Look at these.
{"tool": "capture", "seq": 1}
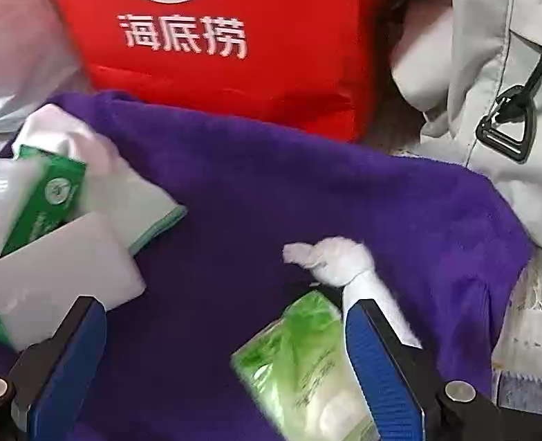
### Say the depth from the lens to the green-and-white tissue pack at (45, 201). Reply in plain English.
The green-and-white tissue pack at (45, 201) sits 23.0 cm from the camera.

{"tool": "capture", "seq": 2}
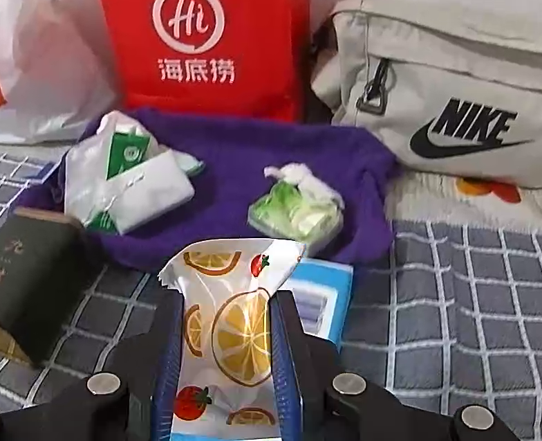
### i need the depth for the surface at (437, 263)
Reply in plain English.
The depth of the surface at (437, 263) is 36.2 cm.

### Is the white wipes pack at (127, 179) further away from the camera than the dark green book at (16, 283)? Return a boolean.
true

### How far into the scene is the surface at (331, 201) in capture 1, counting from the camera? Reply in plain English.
The distance between the lens and the surface at (331, 201) in capture 1 is 26.0 cm.

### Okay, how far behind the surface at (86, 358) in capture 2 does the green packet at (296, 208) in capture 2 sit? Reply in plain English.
Subtracting the depth of the surface at (86, 358) in capture 2 from that of the green packet at (296, 208) in capture 2 gives 8.3 cm.

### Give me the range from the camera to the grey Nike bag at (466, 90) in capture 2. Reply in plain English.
The camera depth at the grey Nike bag at (466, 90) in capture 2 is 39.5 cm.

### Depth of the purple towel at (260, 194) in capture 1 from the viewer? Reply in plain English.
Along the camera's viewing axis, the purple towel at (260, 194) in capture 1 is 27.1 cm out.

